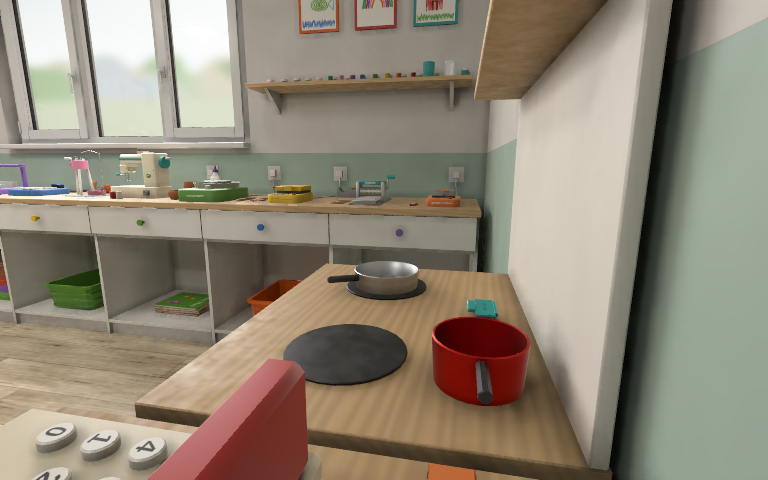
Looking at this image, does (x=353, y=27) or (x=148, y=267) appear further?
(x=148, y=267)

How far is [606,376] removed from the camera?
0.897 feet

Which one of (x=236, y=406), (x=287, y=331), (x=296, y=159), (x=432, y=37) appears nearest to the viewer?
(x=236, y=406)

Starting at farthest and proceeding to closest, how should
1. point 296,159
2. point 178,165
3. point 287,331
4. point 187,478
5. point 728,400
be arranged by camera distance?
point 178,165, point 296,159, point 287,331, point 728,400, point 187,478

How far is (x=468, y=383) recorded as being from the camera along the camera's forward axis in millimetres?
363

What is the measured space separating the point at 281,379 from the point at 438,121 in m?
2.077

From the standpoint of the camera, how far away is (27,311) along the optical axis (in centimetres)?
220.0

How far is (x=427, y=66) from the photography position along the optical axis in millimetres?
1911

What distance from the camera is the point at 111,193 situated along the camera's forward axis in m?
2.004

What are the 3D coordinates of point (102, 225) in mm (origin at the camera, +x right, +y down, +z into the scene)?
(-1442, -74, 1961)

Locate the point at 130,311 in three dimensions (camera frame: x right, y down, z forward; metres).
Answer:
(-1.459, 0.412, 2.204)

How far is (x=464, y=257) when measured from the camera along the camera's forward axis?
2.165 m

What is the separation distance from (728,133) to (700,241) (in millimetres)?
57

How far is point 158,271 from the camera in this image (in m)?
2.428

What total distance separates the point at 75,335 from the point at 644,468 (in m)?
2.639

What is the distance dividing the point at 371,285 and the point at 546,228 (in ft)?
1.019

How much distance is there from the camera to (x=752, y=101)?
0.578 ft

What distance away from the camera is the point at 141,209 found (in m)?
1.897

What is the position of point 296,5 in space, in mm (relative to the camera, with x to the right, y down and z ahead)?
(-486, -1302, 2126)

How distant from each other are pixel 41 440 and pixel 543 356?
17.62 inches

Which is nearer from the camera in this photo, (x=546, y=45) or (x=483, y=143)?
(x=546, y=45)

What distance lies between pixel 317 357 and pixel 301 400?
270mm

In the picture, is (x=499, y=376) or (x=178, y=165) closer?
(x=499, y=376)
